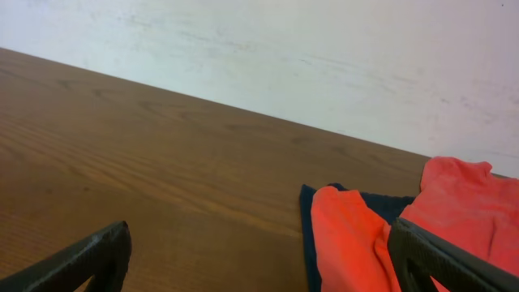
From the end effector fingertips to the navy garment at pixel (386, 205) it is 355 mm.
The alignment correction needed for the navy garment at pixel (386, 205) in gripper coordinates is 190 mm right and 172 mm down.
